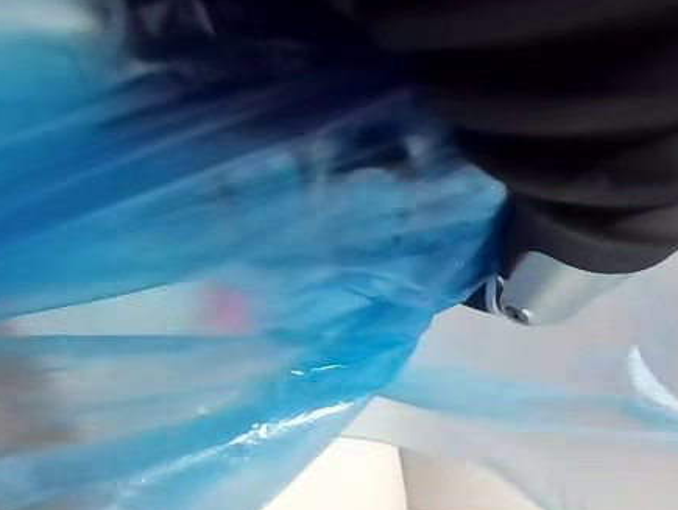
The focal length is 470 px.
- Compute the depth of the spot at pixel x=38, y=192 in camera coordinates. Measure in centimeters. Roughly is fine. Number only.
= 9
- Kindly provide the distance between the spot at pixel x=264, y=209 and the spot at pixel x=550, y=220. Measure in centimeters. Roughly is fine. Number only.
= 6
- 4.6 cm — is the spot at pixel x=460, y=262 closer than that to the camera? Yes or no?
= No.
